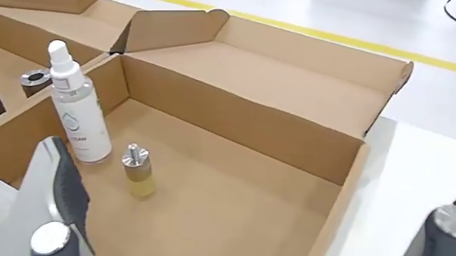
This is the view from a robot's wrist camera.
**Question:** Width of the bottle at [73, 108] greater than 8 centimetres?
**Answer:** No

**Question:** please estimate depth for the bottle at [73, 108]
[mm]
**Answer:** 350

